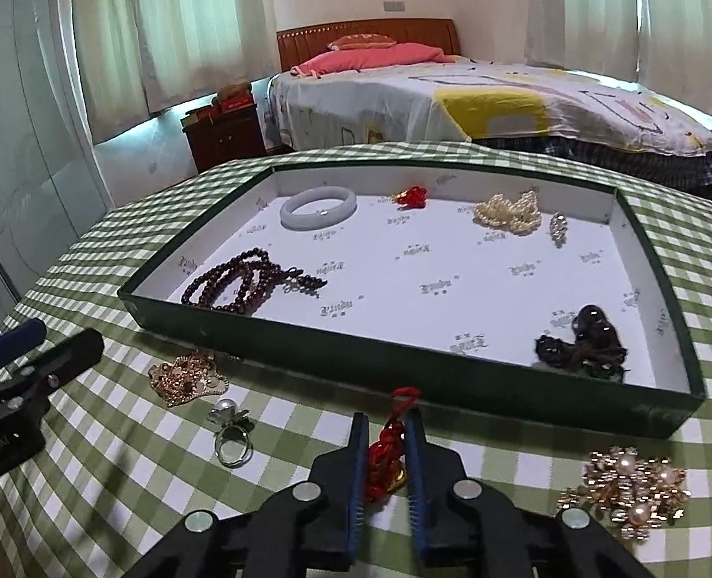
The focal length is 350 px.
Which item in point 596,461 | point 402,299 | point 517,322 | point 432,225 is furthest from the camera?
point 432,225

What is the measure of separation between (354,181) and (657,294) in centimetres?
26.6

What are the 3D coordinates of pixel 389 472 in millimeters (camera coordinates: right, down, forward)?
(11, 63, 110)

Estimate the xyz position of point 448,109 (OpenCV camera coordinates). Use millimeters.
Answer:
(132, -277, 474)

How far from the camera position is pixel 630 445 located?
0.347ft

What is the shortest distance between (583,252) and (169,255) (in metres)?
0.309

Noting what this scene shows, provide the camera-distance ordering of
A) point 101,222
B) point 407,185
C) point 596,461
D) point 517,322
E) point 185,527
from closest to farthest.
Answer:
1. point 185,527
2. point 596,461
3. point 517,322
4. point 407,185
5. point 101,222

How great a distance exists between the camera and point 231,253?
0.922ft

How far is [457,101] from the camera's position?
0.476m

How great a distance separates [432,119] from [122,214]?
0.524 metres

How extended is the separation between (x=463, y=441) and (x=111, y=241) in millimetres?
503

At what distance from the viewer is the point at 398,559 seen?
95 millimetres

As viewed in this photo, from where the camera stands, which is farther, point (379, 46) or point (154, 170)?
point (154, 170)

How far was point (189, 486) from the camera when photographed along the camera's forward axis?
0.419 feet

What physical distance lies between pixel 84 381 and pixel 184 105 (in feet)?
7.997

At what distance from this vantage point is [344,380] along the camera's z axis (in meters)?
0.160

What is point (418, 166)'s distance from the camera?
0.963 ft

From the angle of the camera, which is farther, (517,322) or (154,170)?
(154,170)

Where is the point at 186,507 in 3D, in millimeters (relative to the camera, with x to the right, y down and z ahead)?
(-78, 92, 119)

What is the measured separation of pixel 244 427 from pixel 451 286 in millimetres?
139

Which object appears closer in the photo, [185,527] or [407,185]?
[185,527]

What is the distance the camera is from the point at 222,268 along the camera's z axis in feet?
0.804

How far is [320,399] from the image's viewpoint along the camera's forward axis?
15.7 centimetres
